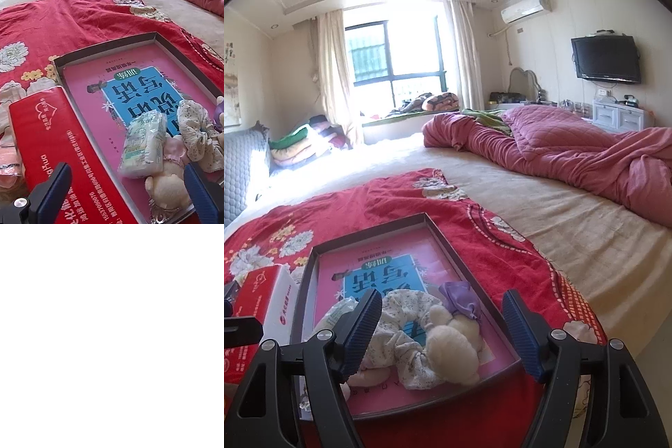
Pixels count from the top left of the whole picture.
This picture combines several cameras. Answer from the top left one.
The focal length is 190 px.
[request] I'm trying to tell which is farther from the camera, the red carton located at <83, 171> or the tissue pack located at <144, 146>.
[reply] That would be the tissue pack.
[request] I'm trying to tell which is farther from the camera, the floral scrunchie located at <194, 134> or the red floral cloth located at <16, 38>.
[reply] That would be the red floral cloth.
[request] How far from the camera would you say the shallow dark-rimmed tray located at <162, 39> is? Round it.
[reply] About 14 inches from the camera.
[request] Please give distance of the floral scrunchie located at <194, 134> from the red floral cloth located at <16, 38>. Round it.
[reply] That's roughly 18 inches.
